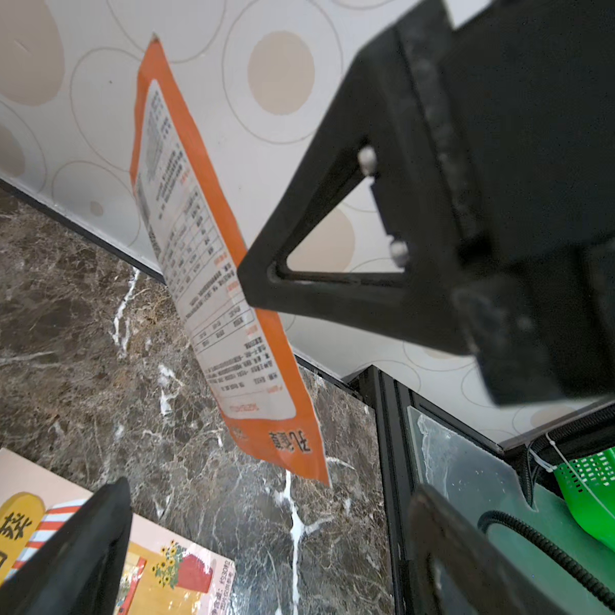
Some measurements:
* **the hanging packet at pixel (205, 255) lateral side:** left
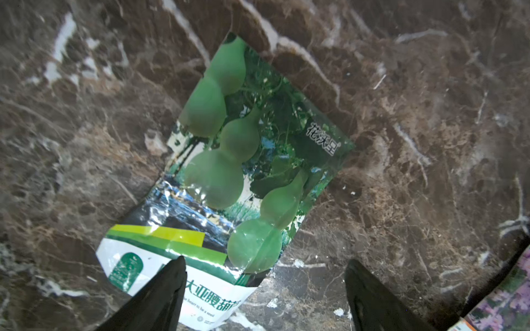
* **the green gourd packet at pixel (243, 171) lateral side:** left
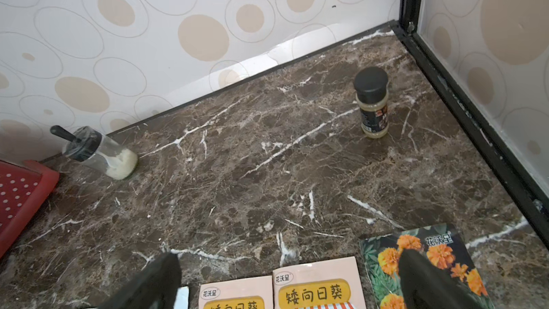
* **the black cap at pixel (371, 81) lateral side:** right
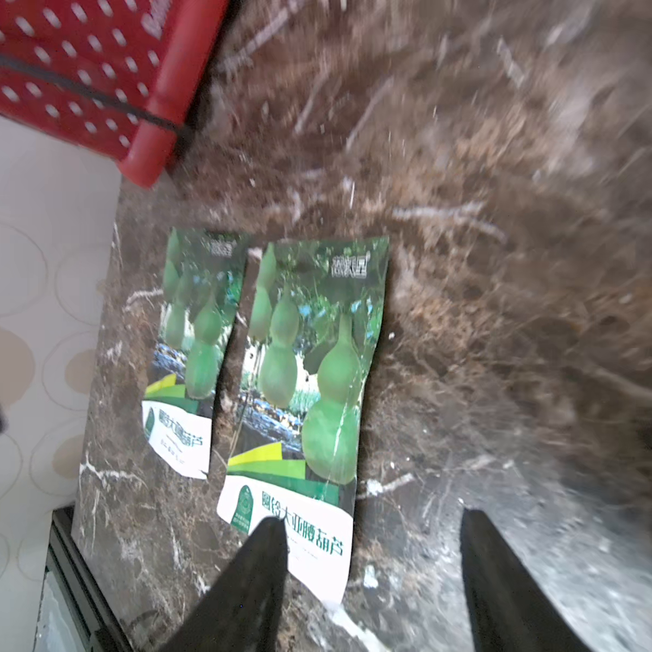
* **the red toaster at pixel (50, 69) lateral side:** left
